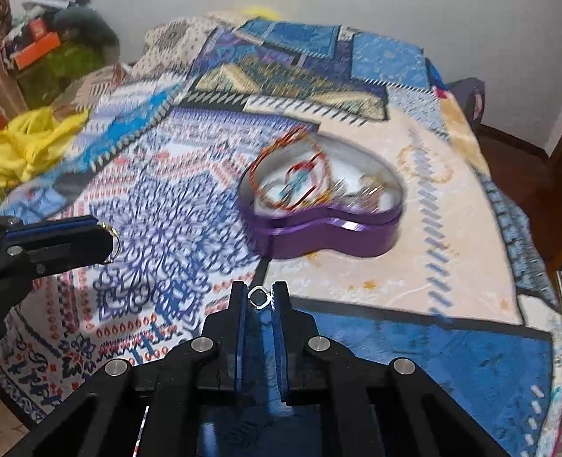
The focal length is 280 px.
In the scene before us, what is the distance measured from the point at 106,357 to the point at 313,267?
12.9 cm

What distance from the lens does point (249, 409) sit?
0.105m

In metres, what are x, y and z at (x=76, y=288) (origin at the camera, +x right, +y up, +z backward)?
(-0.125, -0.038, -0.133)

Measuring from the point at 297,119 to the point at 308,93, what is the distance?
0.171 feet

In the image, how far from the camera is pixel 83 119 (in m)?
0.501

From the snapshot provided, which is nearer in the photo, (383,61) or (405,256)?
(405,256)

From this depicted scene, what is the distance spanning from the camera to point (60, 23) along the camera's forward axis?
0.803 m

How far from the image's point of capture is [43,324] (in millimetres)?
111

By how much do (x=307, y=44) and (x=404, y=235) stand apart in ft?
2.173

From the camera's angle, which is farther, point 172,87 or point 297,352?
point 172,87

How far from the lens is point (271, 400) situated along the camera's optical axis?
0.354 feet

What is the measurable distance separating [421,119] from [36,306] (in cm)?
61.6

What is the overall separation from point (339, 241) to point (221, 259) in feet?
0.234

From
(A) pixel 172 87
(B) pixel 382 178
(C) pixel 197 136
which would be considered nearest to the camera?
(B) pixel 382 178

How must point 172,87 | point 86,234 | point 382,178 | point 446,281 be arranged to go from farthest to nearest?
point 172,87 → point 382,178 → point 446,281 → point 86,234

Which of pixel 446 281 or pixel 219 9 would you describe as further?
pixel 219 9

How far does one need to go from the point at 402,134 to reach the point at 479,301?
186mm

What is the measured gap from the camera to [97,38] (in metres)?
1.083

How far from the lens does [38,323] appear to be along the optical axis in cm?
11.0

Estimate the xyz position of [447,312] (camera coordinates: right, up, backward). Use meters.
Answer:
(0.090, -0.044, -0.123)

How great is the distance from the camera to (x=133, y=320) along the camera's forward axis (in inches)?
5.32

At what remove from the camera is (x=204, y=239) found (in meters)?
0.177

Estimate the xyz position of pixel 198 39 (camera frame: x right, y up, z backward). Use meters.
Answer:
(-0.170, 0.412, -0.480)
